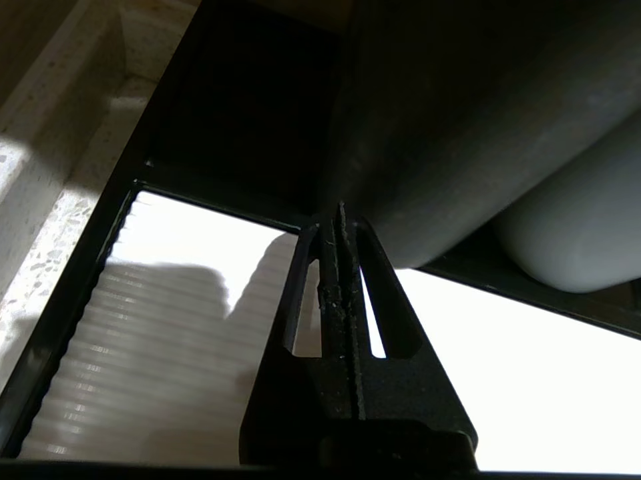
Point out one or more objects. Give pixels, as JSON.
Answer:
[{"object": "dark smoky tumbler", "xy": [439, 120]}]

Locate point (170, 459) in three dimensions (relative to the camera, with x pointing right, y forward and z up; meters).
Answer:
(-0.041, 0.116, -0.060)

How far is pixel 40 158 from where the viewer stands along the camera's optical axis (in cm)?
15.9

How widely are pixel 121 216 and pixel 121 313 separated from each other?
3.3 centimetres

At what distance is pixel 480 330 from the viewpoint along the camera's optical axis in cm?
16.1

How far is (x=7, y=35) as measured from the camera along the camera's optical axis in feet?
0.498

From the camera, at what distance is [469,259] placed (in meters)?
0.174

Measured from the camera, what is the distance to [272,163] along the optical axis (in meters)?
0.167

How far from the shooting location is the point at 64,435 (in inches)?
4.31

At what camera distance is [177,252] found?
14.0cm

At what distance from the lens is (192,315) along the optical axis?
0.436 feet

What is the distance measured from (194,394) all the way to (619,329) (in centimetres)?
16.5

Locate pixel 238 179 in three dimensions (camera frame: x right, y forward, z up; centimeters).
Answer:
(-3.1, 16.0, 2.2)

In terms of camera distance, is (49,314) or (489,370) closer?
(49,314)

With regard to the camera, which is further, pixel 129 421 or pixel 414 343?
pixel 129 421

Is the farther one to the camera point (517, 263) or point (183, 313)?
point (517, 263)

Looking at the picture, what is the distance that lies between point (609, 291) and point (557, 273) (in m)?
0.034

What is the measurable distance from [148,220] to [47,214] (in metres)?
0.065
